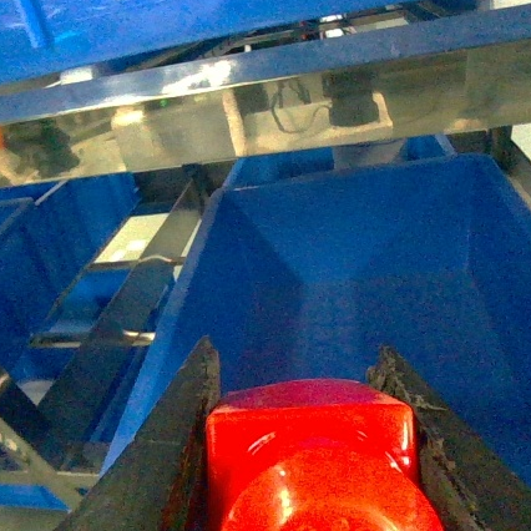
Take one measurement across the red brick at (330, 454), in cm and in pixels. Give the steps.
Actual span ≈ 3.1 cm
Edges: (207, 454), (415, 454)
Span in the image = 415 - 207 = 208 px
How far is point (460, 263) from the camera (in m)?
0.68
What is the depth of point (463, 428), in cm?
7.3
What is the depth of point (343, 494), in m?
0.06
